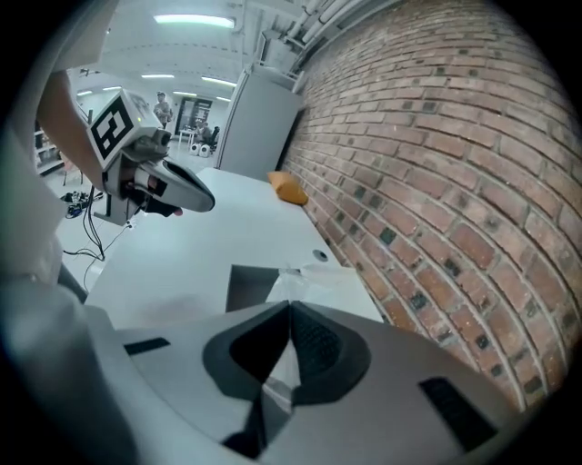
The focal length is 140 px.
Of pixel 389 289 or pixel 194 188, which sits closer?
pixel 194 188

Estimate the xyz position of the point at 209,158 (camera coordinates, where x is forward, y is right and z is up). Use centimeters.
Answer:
(392.9, -279.4, 255.9)

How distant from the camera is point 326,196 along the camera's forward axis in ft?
1.99

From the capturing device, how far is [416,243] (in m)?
0.26

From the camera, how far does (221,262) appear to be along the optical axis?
283mm

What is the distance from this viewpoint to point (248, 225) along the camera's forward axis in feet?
1.43

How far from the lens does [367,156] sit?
41.5cm

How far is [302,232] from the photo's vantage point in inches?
21.01

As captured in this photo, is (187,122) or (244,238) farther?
(187,122)

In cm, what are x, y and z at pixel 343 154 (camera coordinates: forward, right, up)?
(52.9, 22.6, 34.3)

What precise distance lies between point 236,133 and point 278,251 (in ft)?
3.57

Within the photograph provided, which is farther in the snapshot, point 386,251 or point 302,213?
point 302,213

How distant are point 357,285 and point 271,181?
30.29 inches

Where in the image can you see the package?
[293,272]

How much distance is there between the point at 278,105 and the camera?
34.38 inches

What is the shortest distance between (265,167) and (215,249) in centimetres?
108.2

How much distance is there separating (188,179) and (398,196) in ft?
1.53

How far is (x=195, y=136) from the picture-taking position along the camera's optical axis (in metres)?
3.85
